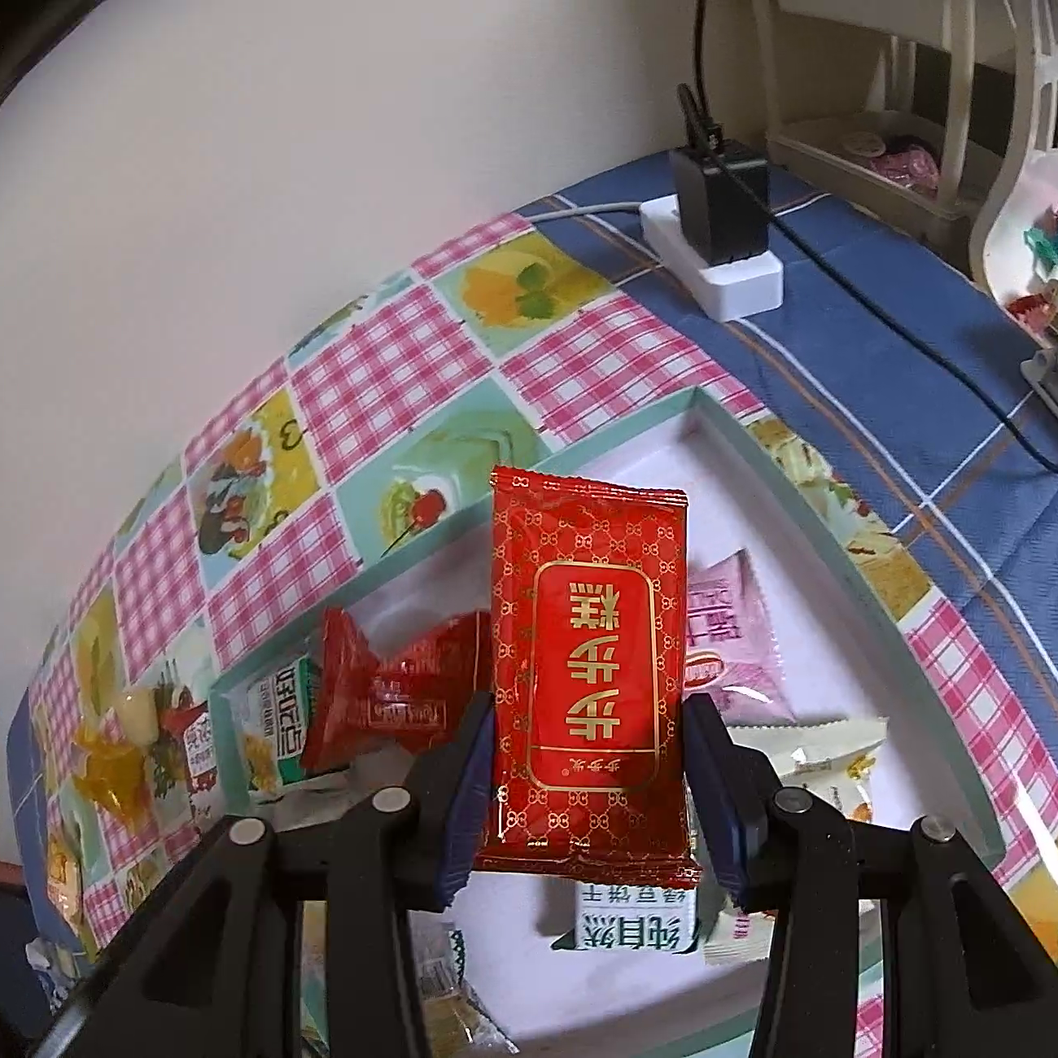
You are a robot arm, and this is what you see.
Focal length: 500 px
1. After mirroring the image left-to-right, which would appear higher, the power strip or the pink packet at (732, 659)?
the power strip
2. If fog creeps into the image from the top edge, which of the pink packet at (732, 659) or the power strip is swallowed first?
the power strip
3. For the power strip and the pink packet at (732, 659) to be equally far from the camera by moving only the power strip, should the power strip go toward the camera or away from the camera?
toward the camera
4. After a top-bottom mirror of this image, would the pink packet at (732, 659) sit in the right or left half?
right
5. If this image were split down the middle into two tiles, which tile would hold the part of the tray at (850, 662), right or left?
right
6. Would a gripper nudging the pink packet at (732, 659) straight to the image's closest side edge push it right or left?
right
